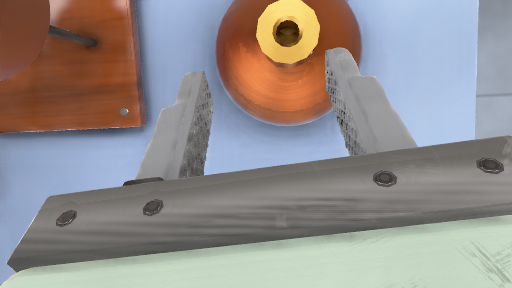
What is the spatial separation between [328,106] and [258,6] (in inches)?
3.51

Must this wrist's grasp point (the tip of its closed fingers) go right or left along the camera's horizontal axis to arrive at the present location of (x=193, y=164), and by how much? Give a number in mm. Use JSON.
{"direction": "left", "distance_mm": 27}

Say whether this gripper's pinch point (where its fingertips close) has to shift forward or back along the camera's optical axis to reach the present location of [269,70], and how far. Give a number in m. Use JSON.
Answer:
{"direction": "forward", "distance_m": 0.071}

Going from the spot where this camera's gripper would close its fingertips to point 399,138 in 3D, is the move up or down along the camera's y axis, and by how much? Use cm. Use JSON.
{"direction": "down", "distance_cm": 2.9}

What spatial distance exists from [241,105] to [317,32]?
99 millimetres

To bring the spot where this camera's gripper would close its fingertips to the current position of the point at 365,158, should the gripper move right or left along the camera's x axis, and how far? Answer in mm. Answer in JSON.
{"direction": "right", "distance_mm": 20}

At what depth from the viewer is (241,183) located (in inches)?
3.01

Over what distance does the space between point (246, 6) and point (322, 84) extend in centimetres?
7.8

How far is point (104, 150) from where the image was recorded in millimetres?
343

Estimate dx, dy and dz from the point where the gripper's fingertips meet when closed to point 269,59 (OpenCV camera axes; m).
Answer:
(0.003, -0.021, 0.047)

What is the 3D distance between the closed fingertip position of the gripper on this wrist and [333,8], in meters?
0.112

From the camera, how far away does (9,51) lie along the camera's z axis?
223mm

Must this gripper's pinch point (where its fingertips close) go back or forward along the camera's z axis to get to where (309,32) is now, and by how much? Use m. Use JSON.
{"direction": "forward", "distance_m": 0.029}

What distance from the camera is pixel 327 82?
0.152m

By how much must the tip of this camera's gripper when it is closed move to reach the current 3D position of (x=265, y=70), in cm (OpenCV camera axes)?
(0.2, -2.0, 7.3)

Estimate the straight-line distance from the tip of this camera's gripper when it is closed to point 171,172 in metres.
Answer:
0.076

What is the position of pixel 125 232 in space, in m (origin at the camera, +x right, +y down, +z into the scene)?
(-0.027, 0.019, 0.071)

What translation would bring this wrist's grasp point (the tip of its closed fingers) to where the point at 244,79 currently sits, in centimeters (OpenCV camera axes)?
(-1.3, -1.6, 8.7)

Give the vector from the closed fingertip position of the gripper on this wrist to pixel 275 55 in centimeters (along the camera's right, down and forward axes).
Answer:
(0.6, -2.0, 3.2)

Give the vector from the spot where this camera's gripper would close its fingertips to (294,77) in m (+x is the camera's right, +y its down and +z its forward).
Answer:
(0.021, -0.015, 0.072)
